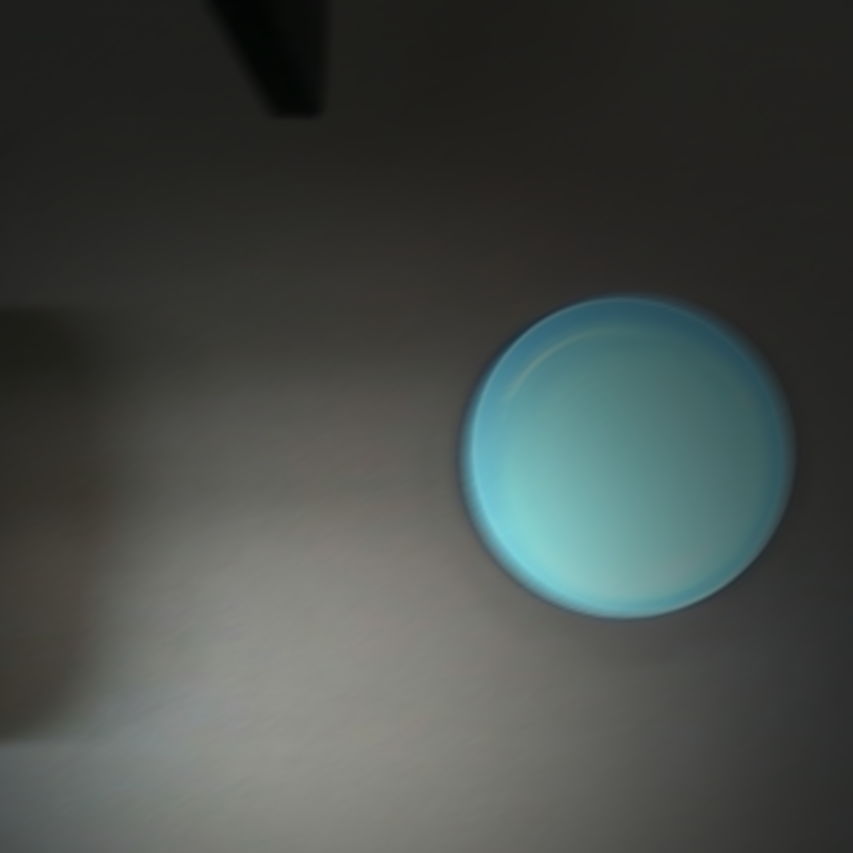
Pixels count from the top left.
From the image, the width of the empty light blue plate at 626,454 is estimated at 188 mm.
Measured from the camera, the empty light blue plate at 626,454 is 605 mm away.
